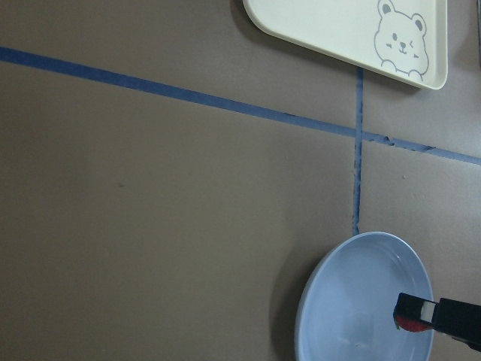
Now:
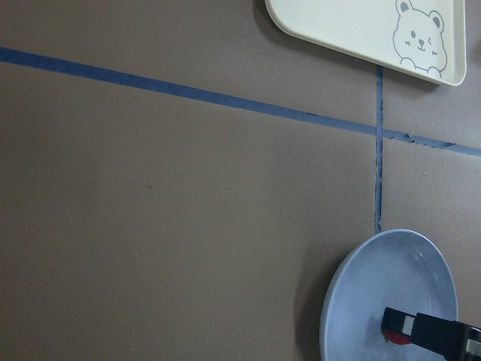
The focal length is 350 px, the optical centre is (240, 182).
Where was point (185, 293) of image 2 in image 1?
[155, 294]
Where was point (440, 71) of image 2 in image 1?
[421, 75]
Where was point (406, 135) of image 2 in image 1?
[386, 138]
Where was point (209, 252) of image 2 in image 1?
[181, 252]
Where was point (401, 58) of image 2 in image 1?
[382, 60]
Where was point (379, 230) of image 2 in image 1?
[357, 232]
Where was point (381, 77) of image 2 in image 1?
[361, 79]
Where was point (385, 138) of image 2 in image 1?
[364, 141]
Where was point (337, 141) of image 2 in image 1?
[315, 142]
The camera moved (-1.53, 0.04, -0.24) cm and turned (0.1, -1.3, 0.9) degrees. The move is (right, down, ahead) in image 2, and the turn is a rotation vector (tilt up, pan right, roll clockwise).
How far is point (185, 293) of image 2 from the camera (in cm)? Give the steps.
Match in image 1: (155, 294)
Lens distortion: small
Corrected for the turn = (155, 294) rotated by (-0.1, 1.3, -0.9) degrees = (165, 295)
Disparity in x = 165 - 185 = -20 px
Pixels from centre = 165 - 240 = -75 px
Depth = (focal length * move right - pixels from centre * move ahead) / disparity = (350 * (-1.53) - (-75) * (-0.24)) / (-20) = (-535.5 - 18) / (-20) = -553.5 / (-20) = 27.7 cm
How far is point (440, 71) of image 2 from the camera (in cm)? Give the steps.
Match in image 1: (421, 75)
Lens distortion: small
Corrected for the turn = (421, 75) rotated by (-0.1, 1.3, -0.9) degrees = (429, 71)
Disparity in x = 429 - 440 = -11 px
Pixels from centre = 429 - 240 = 189 px
Depth = (focal length * move right - pixels from centre * move ahead) / disparity = (350 * (-1.53) - 189 * (-0.24)) / (-11) = (-535.5 - (-45.36)) / (-11) = -490.14 / (-11) = 44.6 cm
